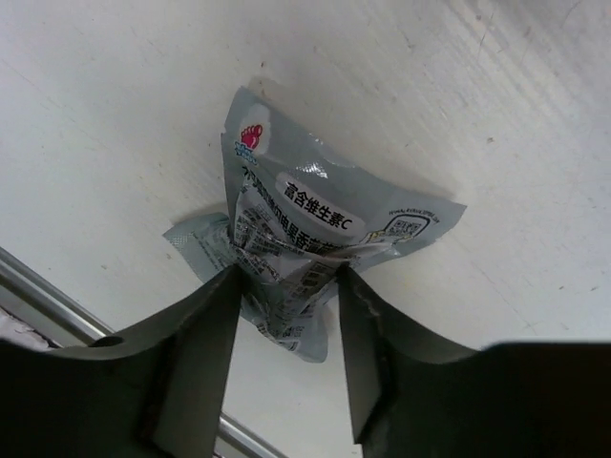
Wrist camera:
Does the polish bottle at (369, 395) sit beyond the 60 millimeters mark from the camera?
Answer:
No polish bottle in this image
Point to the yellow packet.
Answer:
No yellow packet in view
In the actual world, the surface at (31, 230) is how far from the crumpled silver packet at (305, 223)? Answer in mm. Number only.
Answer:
140
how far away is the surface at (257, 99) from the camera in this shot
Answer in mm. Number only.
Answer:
122
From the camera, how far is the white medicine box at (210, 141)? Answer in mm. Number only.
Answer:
Not in frame
